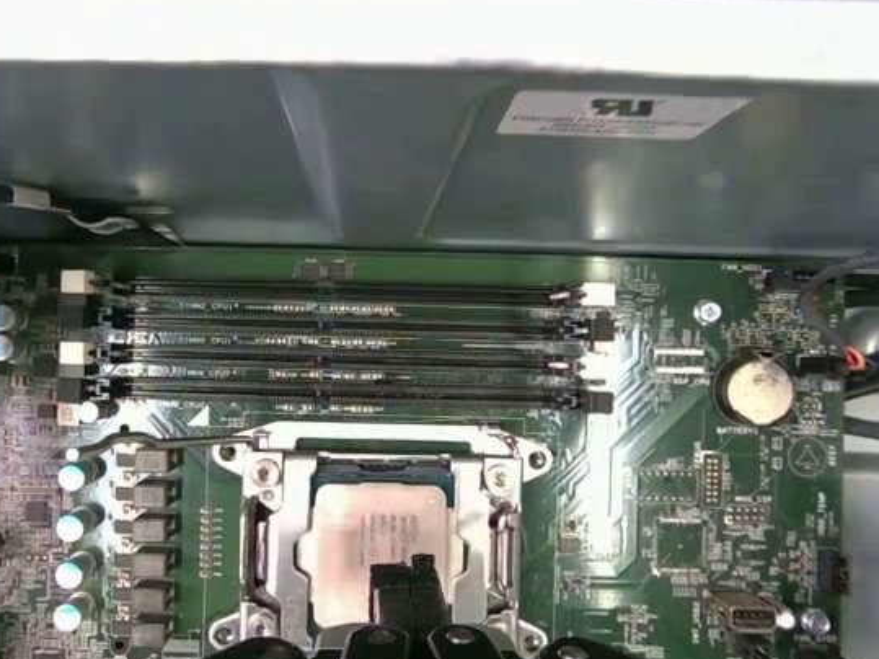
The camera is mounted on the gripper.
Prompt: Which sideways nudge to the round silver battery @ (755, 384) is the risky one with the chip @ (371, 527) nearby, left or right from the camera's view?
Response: left

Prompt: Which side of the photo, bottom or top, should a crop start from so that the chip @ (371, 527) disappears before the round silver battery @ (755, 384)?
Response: bottom

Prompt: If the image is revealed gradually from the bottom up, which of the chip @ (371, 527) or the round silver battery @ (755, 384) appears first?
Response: the chip

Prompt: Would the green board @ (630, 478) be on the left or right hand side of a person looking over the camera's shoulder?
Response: right

